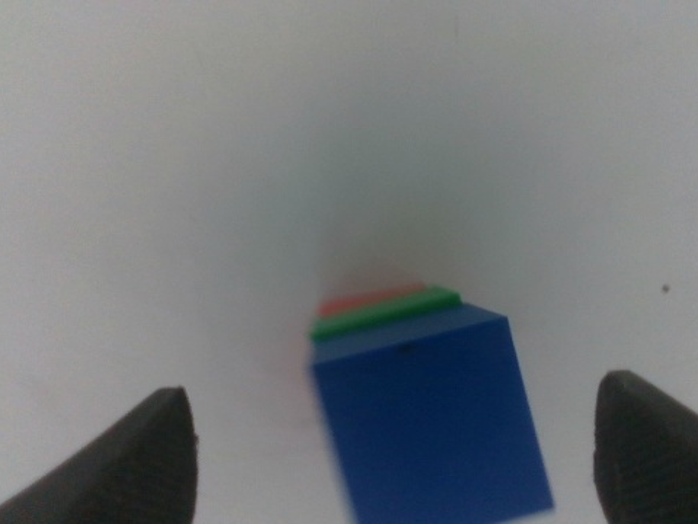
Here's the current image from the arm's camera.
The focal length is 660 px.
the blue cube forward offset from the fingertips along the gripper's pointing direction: 2.2 inches
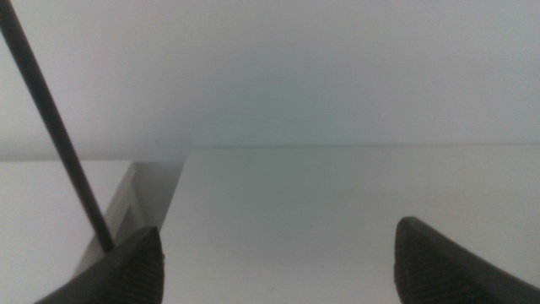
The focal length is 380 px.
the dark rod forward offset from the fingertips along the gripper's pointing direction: 10.9 inches
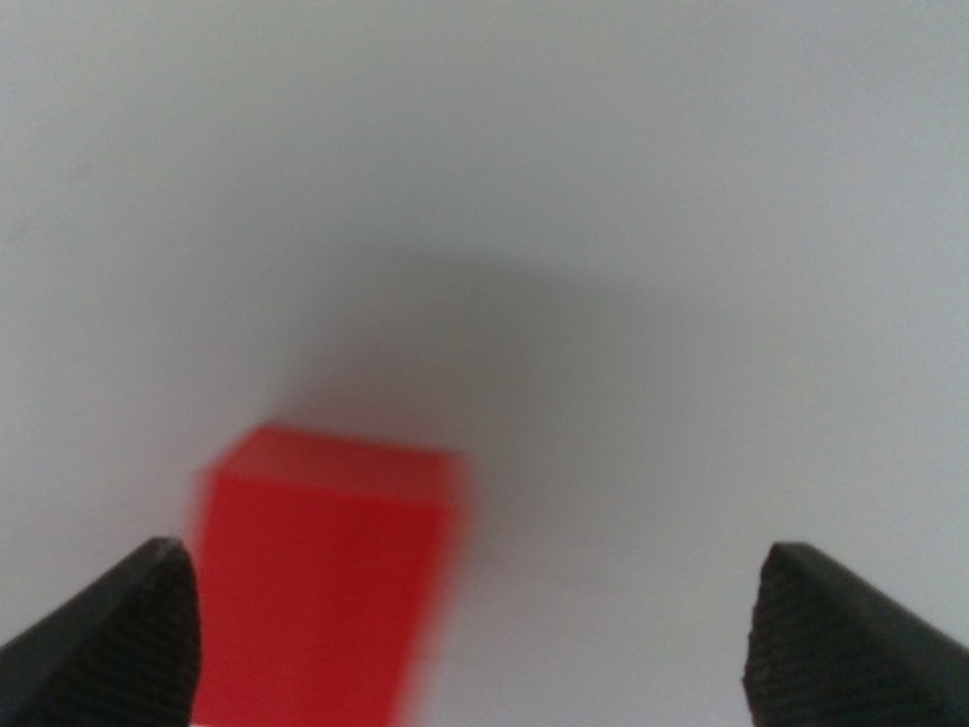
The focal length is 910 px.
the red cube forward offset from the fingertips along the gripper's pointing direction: 1.9 inches
